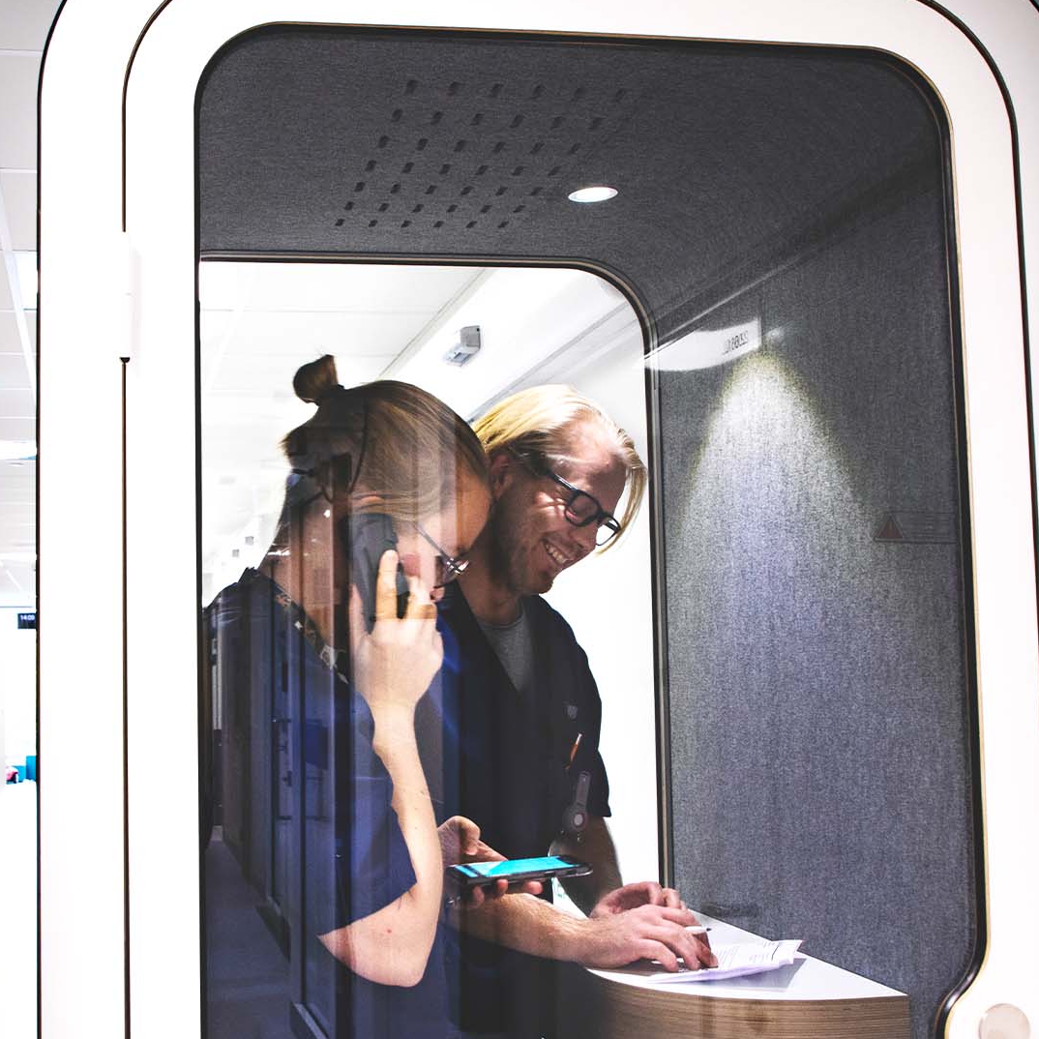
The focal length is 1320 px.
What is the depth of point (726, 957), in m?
1.274
